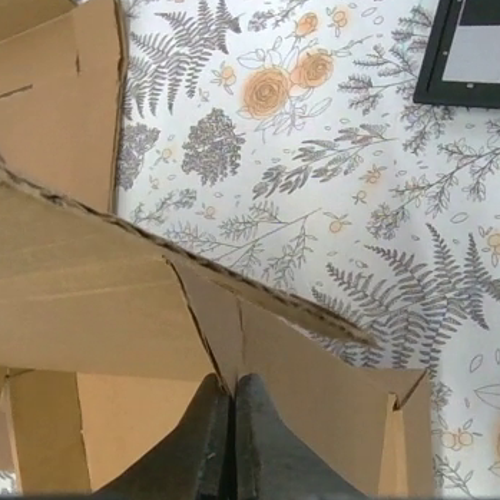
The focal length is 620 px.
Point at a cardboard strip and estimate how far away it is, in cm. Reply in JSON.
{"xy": [46, 411], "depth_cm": 39.5}
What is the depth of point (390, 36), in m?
0.431
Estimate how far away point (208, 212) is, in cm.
48.9
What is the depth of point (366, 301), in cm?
41.4
